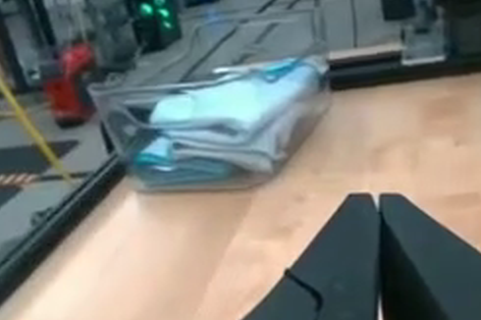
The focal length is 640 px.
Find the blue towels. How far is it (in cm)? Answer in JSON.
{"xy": [220, 130], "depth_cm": 57.1}
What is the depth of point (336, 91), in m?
0.785
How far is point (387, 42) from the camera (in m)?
0.864
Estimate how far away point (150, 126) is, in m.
0.598
